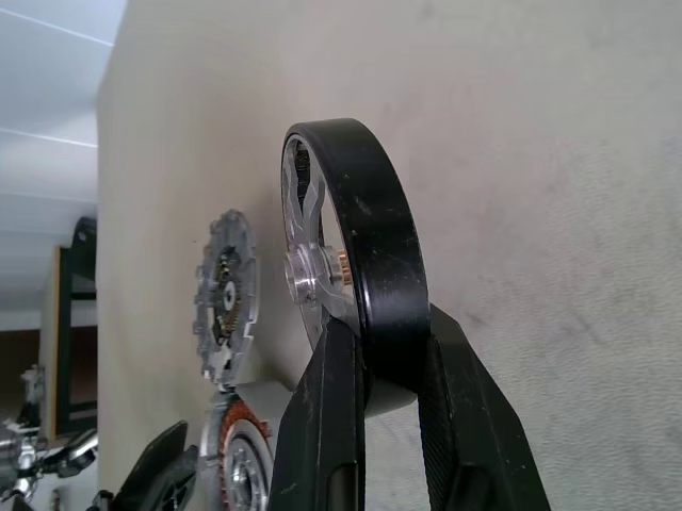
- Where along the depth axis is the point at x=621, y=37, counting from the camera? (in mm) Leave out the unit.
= 103
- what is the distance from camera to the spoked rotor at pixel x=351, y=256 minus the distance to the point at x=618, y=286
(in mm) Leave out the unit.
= -29
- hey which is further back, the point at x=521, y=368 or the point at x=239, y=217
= point at x=239, y=217
